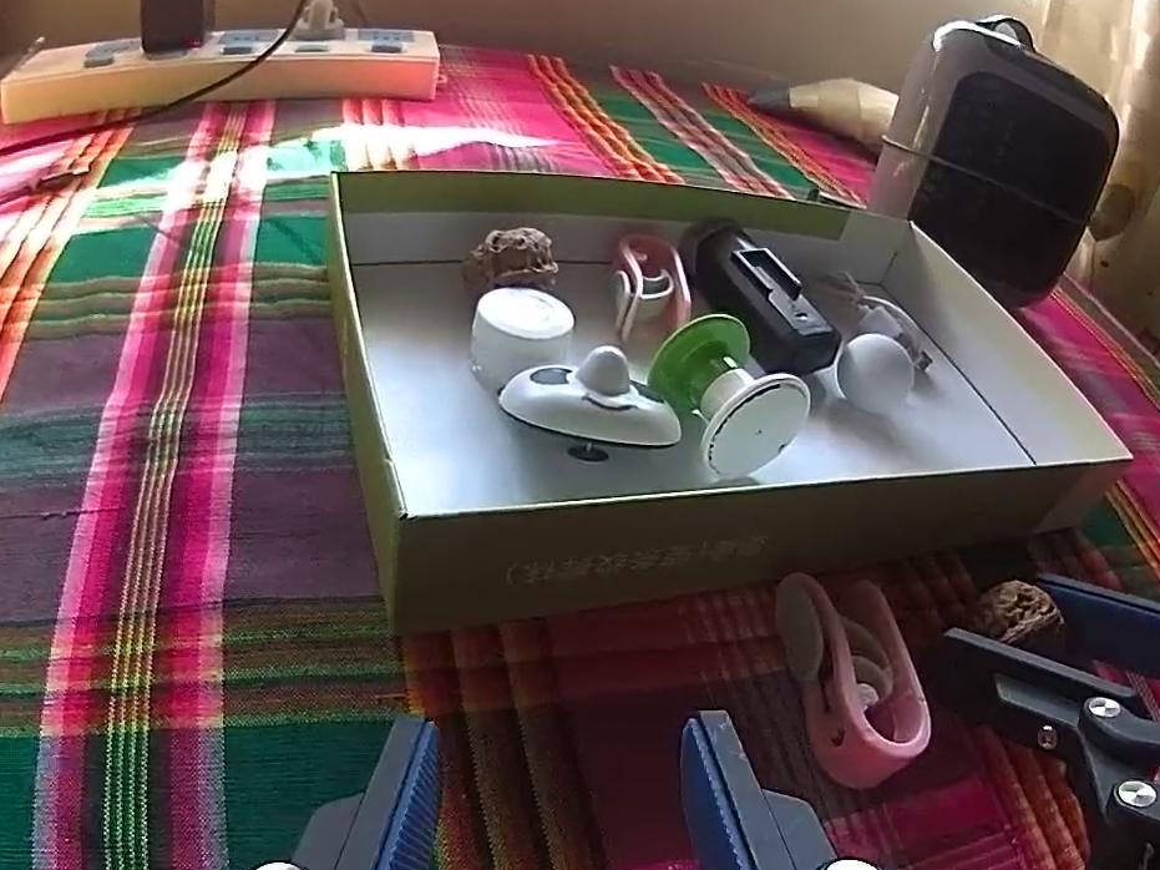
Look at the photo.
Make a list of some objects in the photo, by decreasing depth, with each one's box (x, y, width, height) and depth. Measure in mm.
- white power strip: [0, 29, 440, 93], 342 mm
- black plastic device: [868, 17, 267, 291], 283 mm
- pink plastic clip: [613, 232, 80, 112], 248 mm
- black plastic device: [684, 219, 157, 156], 246 mm
- white ball: [835, 333, 82, 83], 230 mm
- green and white suction cup: [648, 313, 163, 167], 184 mm
- pink plastic clip: [776, 573, 155, 215], 150 mm
- green cardboard box: [328, 172, 802, 460], 130 mm

